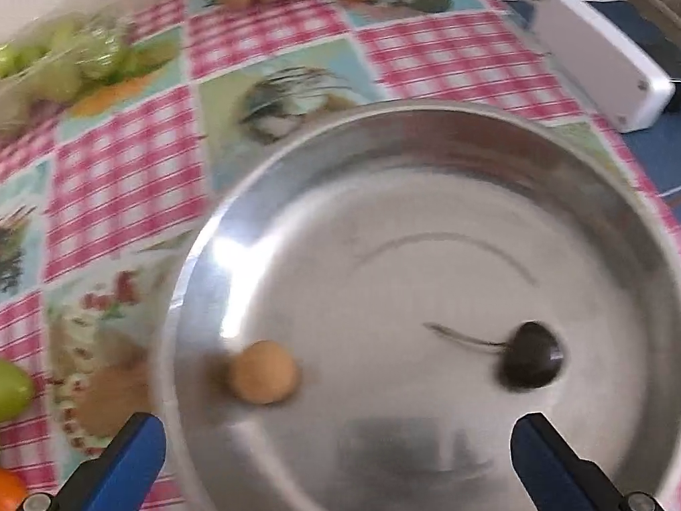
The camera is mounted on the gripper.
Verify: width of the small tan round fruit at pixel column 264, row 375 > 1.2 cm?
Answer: yes
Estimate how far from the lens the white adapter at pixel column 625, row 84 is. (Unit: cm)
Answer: ~18.3 cm
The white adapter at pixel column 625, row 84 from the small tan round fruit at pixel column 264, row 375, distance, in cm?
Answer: ~26.7 cm
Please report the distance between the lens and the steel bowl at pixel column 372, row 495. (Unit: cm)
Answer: ~15.6 cm
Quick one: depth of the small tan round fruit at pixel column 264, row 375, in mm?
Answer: ~158 mm
